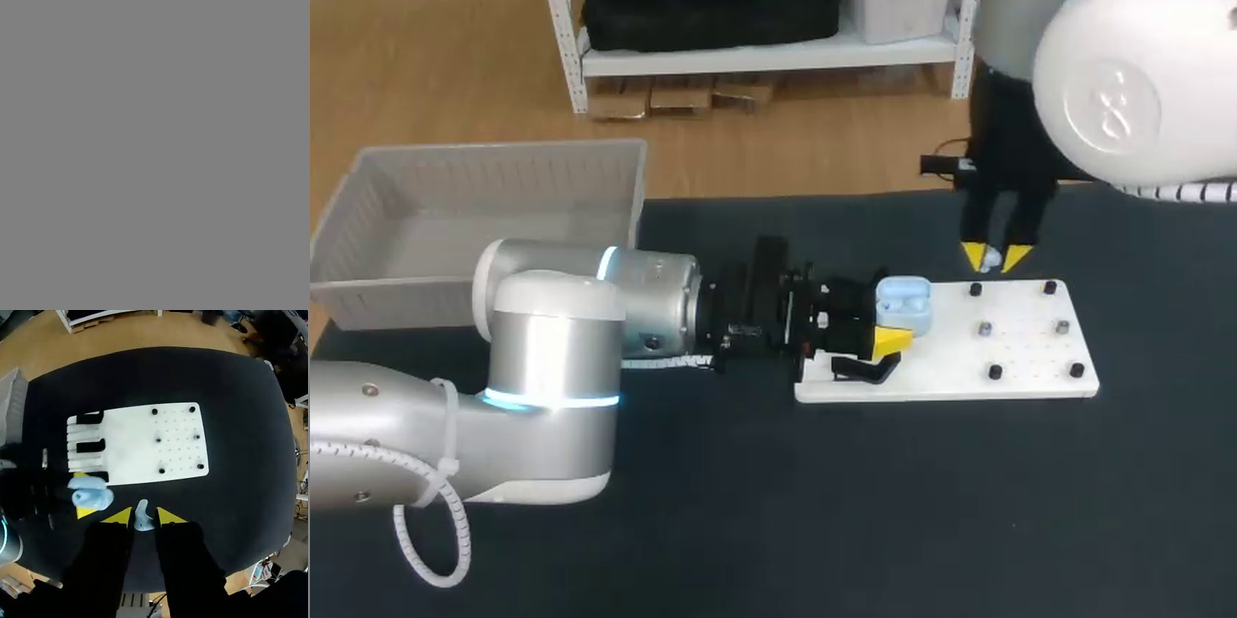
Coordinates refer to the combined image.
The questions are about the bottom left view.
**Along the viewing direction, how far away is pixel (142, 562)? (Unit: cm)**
29.2 cm or so.

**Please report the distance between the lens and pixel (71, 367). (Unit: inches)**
Pixel (71, 367) sits about 11.3 in away.

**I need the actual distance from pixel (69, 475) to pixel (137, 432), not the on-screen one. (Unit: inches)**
About 7.1 in.

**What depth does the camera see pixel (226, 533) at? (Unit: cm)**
Estimated at 29.8 cm.

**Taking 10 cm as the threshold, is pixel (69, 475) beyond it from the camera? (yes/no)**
Yes

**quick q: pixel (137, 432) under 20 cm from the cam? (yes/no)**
No

